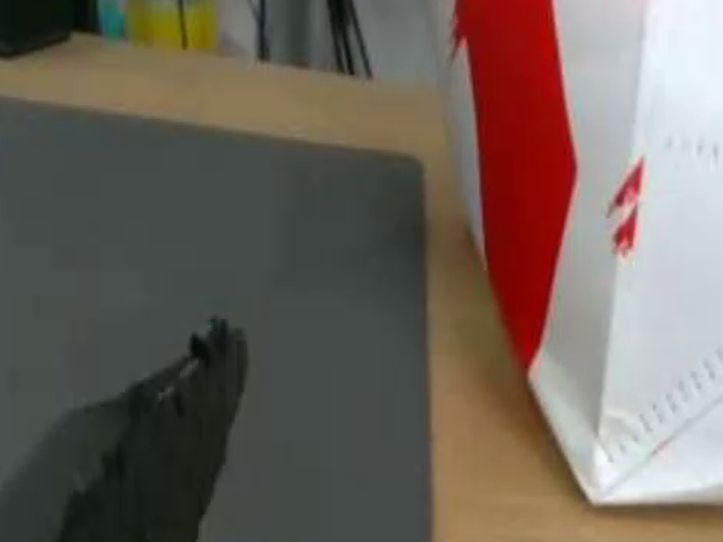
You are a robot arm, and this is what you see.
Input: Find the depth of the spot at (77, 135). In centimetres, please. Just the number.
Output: 52.2
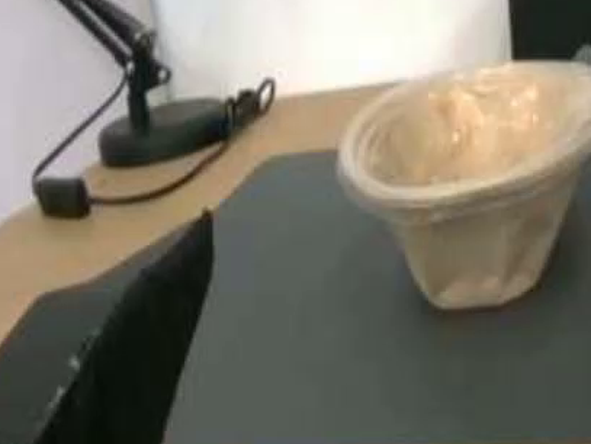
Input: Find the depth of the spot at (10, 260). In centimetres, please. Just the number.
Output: 61.1
